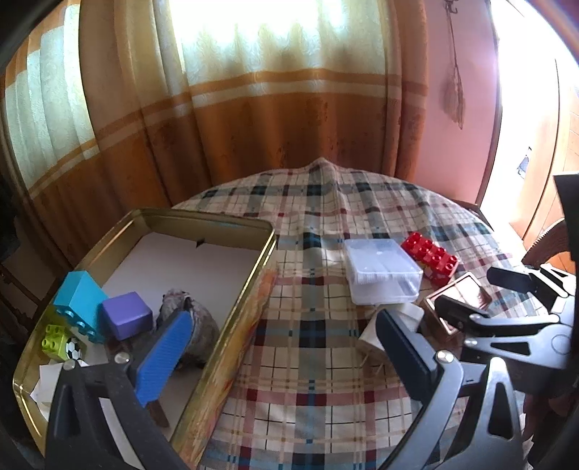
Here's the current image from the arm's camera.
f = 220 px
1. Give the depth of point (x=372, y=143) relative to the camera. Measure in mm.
516 millimeters
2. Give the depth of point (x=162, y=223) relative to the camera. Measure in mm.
241 millimeters
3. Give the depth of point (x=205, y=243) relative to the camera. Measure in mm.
237 millimeters
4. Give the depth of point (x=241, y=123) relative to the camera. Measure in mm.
516 millimeters
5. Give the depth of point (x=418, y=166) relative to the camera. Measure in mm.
646 millimeters
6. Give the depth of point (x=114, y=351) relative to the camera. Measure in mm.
127 millimeters
